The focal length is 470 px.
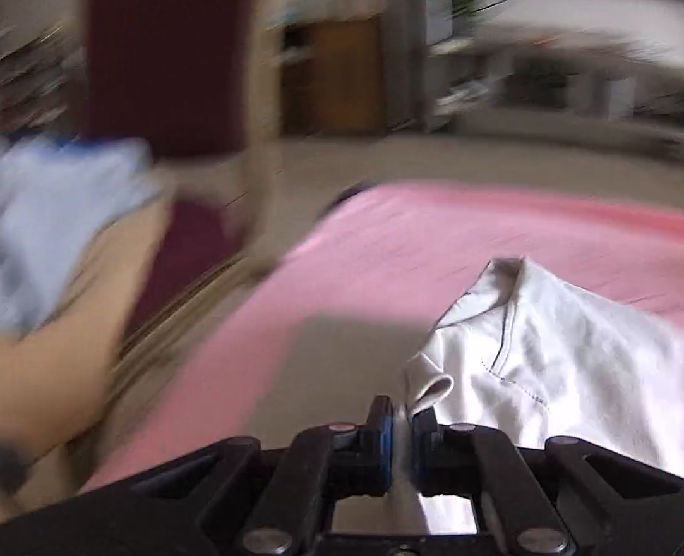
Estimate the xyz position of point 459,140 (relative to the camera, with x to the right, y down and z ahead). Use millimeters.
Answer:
(544, -658, 2125)

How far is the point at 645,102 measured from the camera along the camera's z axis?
1.808m

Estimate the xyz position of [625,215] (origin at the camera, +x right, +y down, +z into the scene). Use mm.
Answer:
(308, -73, 447)

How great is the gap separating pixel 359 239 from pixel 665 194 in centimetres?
160.8

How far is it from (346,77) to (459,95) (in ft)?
1.808

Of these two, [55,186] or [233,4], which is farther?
[233,4]

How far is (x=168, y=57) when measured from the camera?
1.646ft

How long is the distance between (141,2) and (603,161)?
1.919 metres

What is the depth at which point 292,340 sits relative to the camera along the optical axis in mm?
338

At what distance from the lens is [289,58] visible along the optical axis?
2164 mm

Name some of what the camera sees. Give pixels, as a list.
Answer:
- garment [562, 357]

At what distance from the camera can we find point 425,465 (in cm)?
9.2

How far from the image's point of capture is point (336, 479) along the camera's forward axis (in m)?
0.090

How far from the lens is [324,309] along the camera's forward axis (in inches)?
14.46

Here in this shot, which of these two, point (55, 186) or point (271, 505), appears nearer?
point (271, 505)

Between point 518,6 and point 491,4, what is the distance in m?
0.130

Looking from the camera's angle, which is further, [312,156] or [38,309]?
[312,156]

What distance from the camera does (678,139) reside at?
65.66 inches
